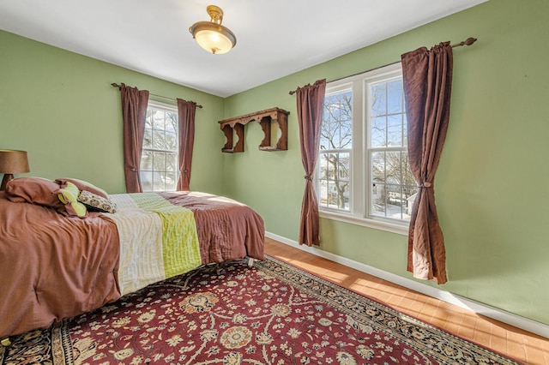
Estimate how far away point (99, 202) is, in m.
1.981
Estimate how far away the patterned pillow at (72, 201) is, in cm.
175.1
